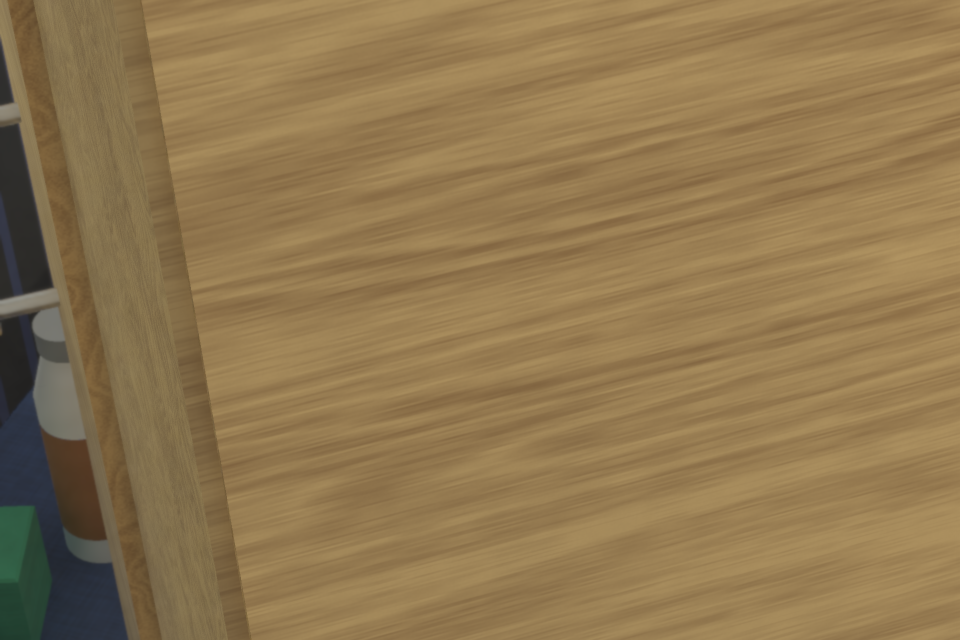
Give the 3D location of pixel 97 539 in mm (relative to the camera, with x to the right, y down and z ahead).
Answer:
(-185, 106, 1322)

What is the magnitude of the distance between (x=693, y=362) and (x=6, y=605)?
0.611 m

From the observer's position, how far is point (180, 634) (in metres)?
0.942

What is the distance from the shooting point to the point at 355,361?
0.694 m

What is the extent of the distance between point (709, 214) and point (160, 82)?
0.154 metres

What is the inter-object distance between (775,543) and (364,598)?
122mm

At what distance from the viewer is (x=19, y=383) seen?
1.610 metres

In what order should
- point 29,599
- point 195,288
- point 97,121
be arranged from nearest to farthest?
point 195,288, point 97,121, point 29,599

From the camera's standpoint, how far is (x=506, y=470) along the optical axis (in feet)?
2.400

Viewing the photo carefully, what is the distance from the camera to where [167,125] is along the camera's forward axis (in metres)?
0.635

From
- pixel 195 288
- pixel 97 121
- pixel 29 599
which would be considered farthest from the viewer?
pixel 29 599

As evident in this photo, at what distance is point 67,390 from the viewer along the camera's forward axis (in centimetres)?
126.9

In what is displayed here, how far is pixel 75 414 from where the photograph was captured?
4.176 ft

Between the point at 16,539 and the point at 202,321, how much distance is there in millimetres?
627

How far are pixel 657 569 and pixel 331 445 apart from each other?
116 millimetres

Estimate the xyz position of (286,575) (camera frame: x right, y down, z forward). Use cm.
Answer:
(-5.2, 6.8, 73.0)

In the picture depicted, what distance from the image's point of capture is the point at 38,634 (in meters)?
1.289

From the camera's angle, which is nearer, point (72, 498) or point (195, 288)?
point (195, 288)

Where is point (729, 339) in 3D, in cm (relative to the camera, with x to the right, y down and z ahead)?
(6.7, 0.5, 72.8)

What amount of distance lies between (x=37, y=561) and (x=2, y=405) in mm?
318

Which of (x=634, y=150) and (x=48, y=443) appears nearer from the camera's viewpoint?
(x=634, y=150)

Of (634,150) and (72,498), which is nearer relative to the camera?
(634,150)

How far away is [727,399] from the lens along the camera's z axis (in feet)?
2.431
